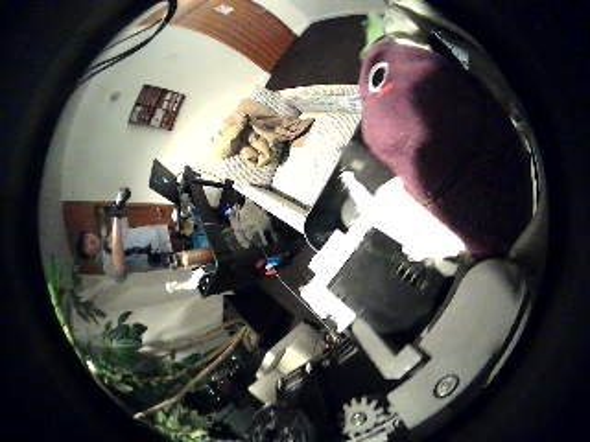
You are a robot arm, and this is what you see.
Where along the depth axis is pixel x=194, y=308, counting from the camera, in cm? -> 148.4 cm
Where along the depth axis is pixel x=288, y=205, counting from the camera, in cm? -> 78.2 cm
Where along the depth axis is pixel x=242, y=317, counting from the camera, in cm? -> 103.9 cm
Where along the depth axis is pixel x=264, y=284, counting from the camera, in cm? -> 152.5 cm
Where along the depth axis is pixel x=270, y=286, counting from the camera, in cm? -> 147.5 cm
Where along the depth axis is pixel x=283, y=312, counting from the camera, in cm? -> 133.4 cm
